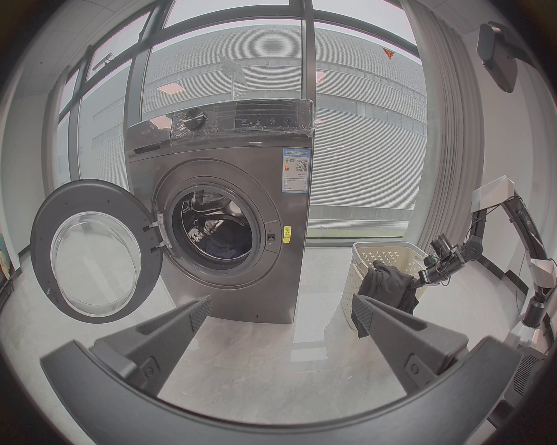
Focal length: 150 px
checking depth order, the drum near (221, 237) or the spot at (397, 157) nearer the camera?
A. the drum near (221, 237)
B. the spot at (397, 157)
A. the drum near (221, 237)
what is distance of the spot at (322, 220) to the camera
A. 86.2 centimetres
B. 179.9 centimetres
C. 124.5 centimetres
C. 124.5 centimetres
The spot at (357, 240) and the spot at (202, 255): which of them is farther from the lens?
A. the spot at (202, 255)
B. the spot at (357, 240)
B. the spot at (357, 240)
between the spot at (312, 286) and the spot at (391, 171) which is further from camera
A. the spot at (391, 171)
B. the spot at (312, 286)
A. the spot at (391, 171)
